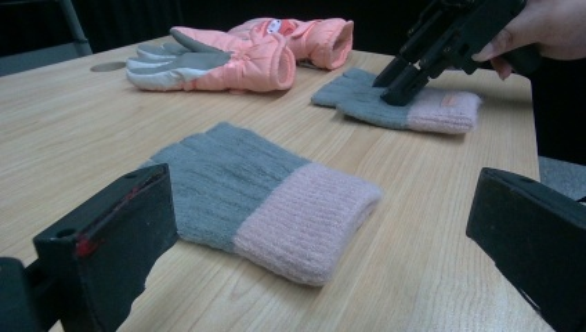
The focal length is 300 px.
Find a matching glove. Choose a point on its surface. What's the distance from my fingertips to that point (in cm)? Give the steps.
Where the fingertips would meet: at (318, 186), depth ≈ 11.4 cm
Matching glove: at (440, 111), depth ≈ 26.5 cm
Ahead = object depth − fingertip depth = 26.5 − 11.4 = 15.1 cm
Right of the fingertips ≈ 12.1 cm
Down from the fingertips ≈ -5.6 cm
Distance = √(ahead² + right² + down²) = √(15.1² + 12.1² + (-5.6)²) = 20.1 cm
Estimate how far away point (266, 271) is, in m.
0.15
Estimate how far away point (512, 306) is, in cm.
13.5
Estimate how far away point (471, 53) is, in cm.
24.3
